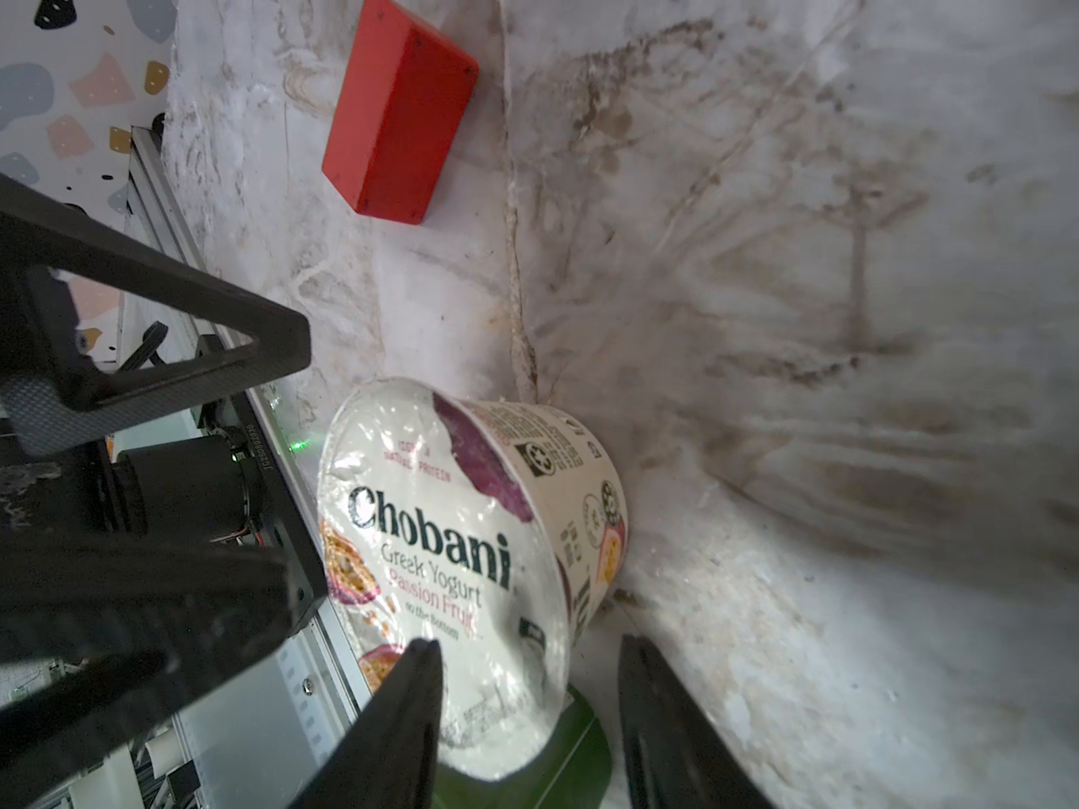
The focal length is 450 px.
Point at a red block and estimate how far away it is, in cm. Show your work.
Position in the image: (409, 79)
Edges: (340, 97), (456, 128)
Span in the image = √((456 - 340)² + (128 - 97)²) = 120 px
True span ≈ 4.0 cm
Depth = focal length × true span / span in the image = 450 × 4.0 / 120 = 15.0 cm
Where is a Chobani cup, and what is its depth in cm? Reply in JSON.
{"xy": [471, 510], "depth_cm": 10.3}
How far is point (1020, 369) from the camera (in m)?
0.086
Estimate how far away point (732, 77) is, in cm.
11.0
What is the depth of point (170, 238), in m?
0.372
